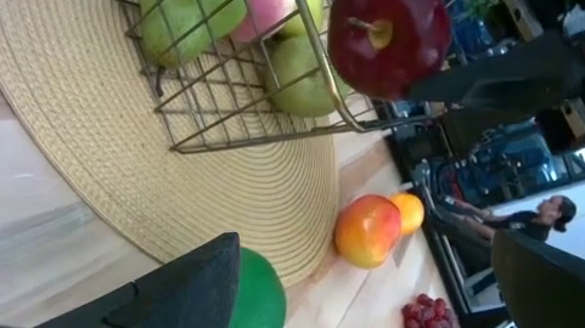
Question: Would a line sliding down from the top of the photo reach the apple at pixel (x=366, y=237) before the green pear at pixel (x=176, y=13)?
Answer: no

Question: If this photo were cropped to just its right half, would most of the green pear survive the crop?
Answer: no

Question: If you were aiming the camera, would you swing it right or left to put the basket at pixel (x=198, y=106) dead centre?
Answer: left

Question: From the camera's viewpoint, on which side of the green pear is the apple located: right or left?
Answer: right

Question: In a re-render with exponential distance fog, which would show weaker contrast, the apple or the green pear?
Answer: the apple

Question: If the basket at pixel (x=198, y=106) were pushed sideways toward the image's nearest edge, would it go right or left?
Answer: left

